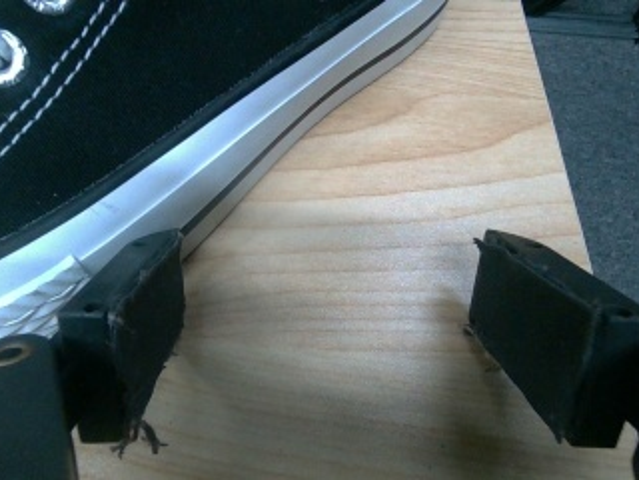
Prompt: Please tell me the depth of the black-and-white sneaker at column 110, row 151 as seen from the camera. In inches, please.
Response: around 3 inches

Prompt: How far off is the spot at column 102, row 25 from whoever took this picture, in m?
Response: around 0.08 metres

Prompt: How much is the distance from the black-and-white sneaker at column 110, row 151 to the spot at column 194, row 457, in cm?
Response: around 7 centimetres

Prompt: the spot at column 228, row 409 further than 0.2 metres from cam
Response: no

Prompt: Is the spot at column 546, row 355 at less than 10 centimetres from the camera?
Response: yes

